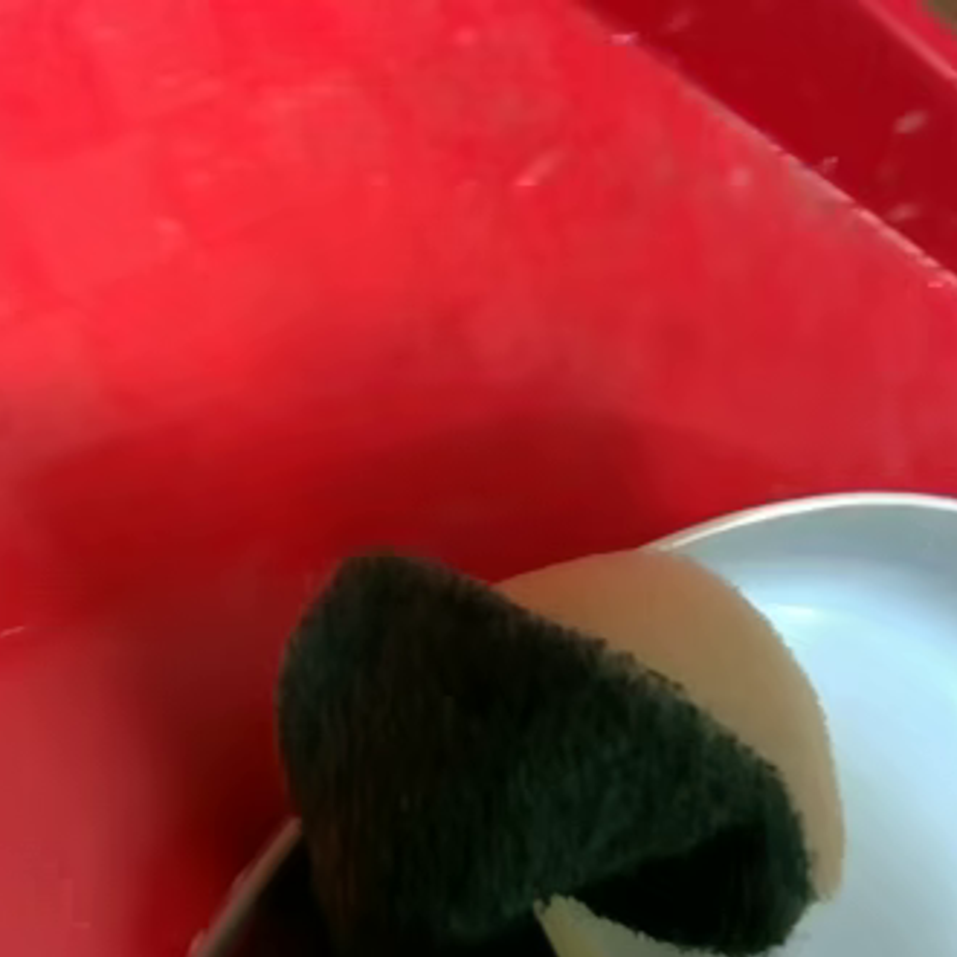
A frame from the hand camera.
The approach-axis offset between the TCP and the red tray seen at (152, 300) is 21mm.
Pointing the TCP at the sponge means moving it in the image up.
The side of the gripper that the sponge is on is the right.
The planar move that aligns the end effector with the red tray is 23mm to the left and 52mm up.
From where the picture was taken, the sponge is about 65mm away.
